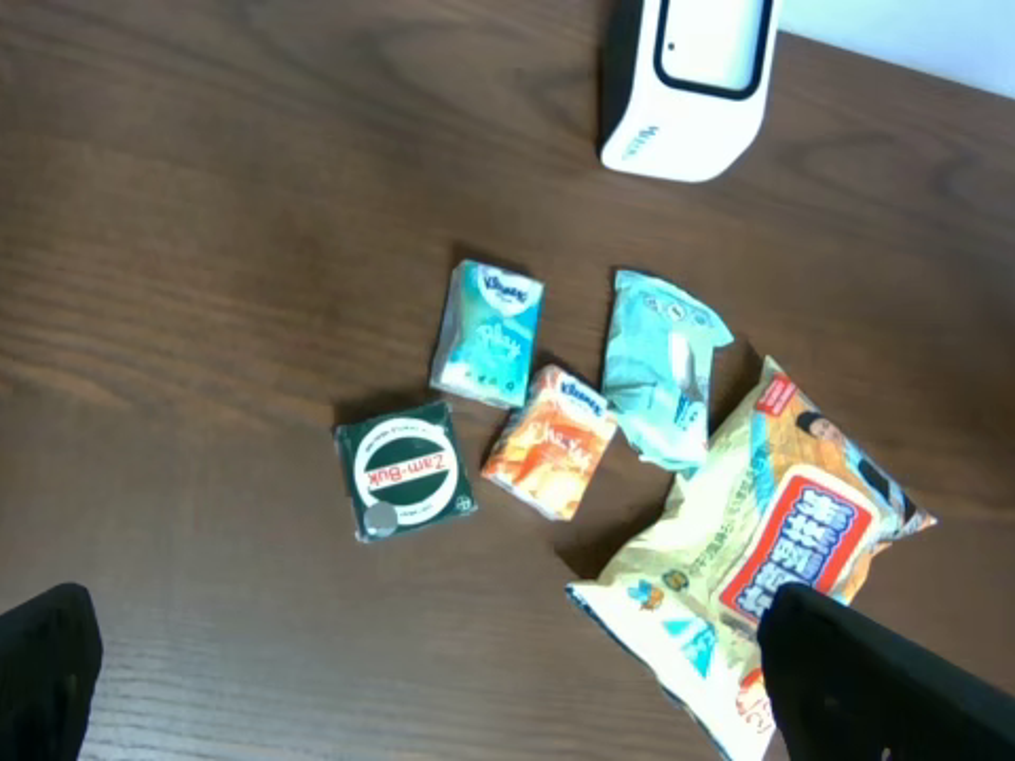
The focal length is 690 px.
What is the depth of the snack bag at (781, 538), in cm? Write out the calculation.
Real size: about 16.8 cm
Edges: (658, 679), (859, 450)
Size in the image = sqrt((859 - 658)^2 + (679 - 450)^2) = 305 px
Distance = focal length * real size / size in the image = 690 * 16.8 / 305 = 38.0 cm
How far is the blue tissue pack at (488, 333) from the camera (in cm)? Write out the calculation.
Real size: about 7.4 cm
Edges: (475, 397), (502, 271)
Size in the image = sqrt((502 - 475)^2 + (397 - 271)^2) = 129 px
Distance = focal length * real size / size in the image = 690 * 7.4 / 129 = 39.6 cm
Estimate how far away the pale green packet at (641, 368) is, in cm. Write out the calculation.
Real size: about 6.3 cm
Edges: (605, 360), (710, 384)
Size in the image = sqrt((710 - 605)^2 + (384 - 360)^2) = 108 px
Distance = focal length * real size / size in the image = 690 * 6.3 / 108 = 40.2 cm
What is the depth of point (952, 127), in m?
0.543
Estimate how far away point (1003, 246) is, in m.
0.532
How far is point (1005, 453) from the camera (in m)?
0.493
